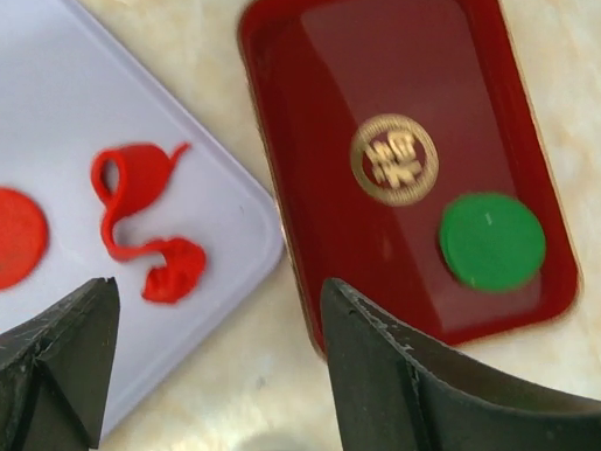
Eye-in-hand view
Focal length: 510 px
**Question:** If the image were flipped top to bottom before planning, on which side, left or right, would the green disc appear?
**Answer:** right

**Question:** If an object sitting exactly at the photo's centre swapped places with the green disc, which way would that object move, right or left?
**Answer:** right

